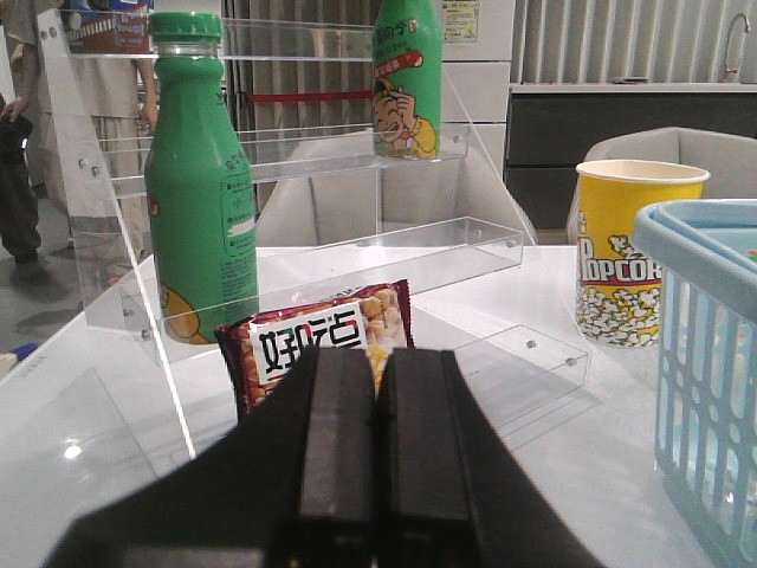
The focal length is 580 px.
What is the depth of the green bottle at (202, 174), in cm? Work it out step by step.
True span ≈ 6.4 cm
Edges: (144, 181), (250, 170)
Span in the image = √((250 - 144)² + (181 - 170)²) = 107 px
Depth = focal length × true span / span in the image = 580 × 6.4 / 107 = 34.7 cm
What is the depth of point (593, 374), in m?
0.55
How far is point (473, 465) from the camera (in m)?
0.08
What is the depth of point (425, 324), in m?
0.66
